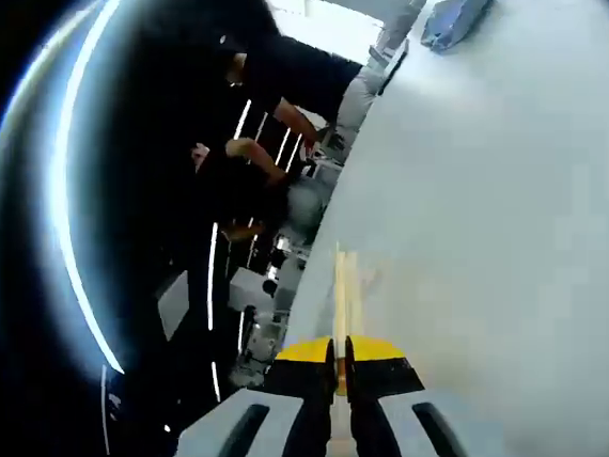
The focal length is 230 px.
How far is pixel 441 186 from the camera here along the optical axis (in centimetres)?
16.2

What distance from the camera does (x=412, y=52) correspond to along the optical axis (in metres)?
0.431

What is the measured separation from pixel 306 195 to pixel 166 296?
305.4cm

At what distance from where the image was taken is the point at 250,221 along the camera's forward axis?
1297mm

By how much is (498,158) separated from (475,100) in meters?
0.082

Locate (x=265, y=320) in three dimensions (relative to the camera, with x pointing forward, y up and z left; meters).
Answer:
(3.448, -1.495, 0.671)

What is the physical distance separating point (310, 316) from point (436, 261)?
1.744ft

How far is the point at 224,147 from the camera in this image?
1.119 meters

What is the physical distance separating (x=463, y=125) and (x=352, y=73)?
3.183 feet

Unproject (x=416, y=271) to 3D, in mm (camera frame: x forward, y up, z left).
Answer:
(161, -34, -88)

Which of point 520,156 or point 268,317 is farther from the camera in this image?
point 268,317

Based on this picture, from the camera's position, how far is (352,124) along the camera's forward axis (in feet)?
3.239

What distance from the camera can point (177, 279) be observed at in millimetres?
3268

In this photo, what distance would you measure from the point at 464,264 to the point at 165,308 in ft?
12.685

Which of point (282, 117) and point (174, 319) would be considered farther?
point (174, 319)

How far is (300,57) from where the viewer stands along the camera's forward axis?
847 millimetres

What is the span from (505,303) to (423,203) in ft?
0.437

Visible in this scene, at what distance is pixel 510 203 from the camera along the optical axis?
0.269 feet

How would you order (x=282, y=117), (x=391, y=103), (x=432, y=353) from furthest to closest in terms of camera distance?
(x=282, y=117) → (x=391, y=103) → (x=432, y=353)

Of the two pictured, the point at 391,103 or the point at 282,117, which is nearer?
the point at 391,103

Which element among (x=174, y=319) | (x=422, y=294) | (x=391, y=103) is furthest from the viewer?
(x=174, y=319)

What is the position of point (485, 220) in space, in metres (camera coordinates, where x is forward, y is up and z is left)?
(0.100, 0.006, -0.104)

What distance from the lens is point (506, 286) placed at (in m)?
0.070
